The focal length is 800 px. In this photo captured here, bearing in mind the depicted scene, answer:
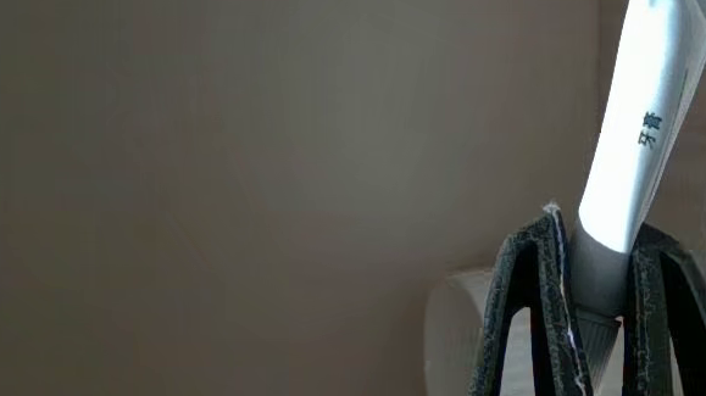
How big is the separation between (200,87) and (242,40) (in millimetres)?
27

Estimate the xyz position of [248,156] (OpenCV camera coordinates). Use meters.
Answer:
(-0.044, -0.018, 0.378)

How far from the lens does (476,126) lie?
1.307 ft

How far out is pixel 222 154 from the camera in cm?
37.6

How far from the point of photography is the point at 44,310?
0.37 meters

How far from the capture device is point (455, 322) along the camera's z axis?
0.36 metres

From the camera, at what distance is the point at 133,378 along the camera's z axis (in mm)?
377

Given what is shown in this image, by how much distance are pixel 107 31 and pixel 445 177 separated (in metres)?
0.16

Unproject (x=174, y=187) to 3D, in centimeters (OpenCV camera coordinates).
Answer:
(-7.5, -0.4, 37.3)

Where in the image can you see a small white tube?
(650, 89)

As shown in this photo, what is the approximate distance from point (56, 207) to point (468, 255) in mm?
186

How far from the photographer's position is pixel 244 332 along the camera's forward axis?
1.263 feet

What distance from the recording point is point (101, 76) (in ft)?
1.19

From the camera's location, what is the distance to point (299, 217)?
15.17 inches

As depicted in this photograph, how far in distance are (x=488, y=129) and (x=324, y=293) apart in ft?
0.38
